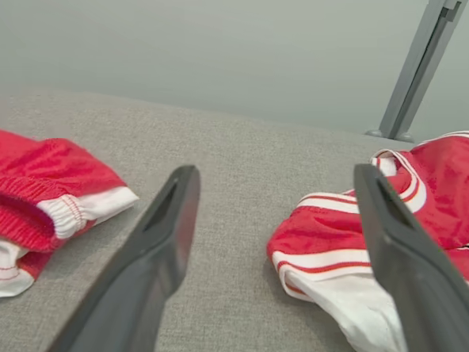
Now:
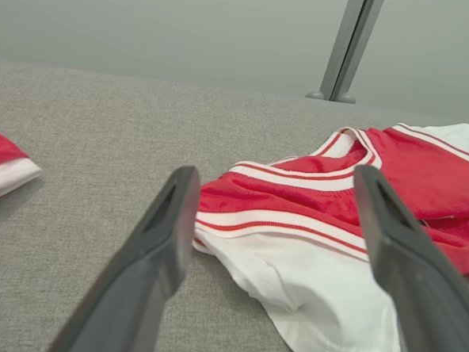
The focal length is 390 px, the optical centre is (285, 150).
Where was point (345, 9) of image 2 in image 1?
[408, 50]
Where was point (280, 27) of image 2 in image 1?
[343, 66]
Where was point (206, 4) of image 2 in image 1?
[273, 43]
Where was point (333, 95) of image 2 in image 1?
[393, 134]
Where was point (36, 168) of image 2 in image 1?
[134, 197]
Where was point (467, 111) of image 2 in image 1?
out of view
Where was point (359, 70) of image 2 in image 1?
[420, 109]
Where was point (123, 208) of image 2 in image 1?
[213, 241]
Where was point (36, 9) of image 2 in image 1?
[116, 45]
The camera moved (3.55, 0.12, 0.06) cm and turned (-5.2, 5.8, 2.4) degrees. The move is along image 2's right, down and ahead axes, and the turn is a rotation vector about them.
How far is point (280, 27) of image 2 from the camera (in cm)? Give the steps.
In image 1: (343, 66)
Lens distortion: small
With the camera's turn undone = (343, 66) rotated by (5.2, -5.8, -2.4) degrees = (300, 28)
Disparity in x = 300 − 280 = 20 px
Pixels from centre = 300 − 285 = 15 px
Depth = (focal length × move right − pixels from centre × move ahead) / disparity = (390 × 3.55 − 15 × 0.06) / 20 = (1384.5 − 0.9) / 20 = 1383.6 / 20 = 69.2 cm
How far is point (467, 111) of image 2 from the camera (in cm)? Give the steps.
In image 1: out of view, so can't triangulate
Depth by eye ≈ 88.4 cm
